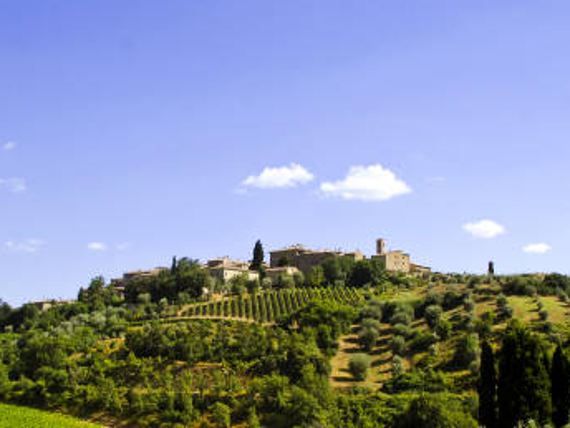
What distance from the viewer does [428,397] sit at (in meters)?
76.8

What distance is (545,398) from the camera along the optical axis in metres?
57.2

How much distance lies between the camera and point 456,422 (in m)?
72.3

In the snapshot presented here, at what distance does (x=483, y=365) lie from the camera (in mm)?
65155

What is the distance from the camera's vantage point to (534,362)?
5792cm
